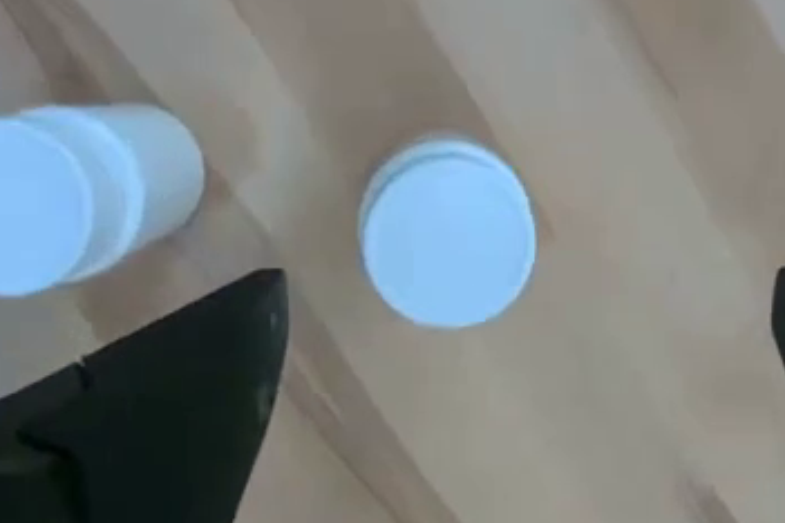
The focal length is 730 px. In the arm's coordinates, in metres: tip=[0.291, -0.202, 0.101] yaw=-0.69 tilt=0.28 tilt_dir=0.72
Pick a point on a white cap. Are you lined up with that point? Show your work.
White cap: pixel (448, 222)
Spot straight below the gripper: (522, 256)
Error right in the image ≈ -0.015 m
Error up in the image ≈ 0.007 m
Image right, in the arm's axes = (cos(yaw), sin(yaw)) = (cos(-0.69), sin(-0.69)) = (0.771, -0.637)
Image up, in the arm's axes = (-sin(yaw), cos(yaw)) = (0.637, 0.771)
Move = error right × image right + error up × image up = -0.015 × (0.771, -0.637) + 0.007 × (0.637, 0.771) = (-0.007, 0.015) m
Goal = tip + move = (0.291, -0.202) + (-0.007, 0.015) = (0.284, -0.187) m
Length of the move = √((-0.007)² + 0.015²) = 0.017 m
Lined up (within 0.02 m)? 0.017 < 0.02, so yes
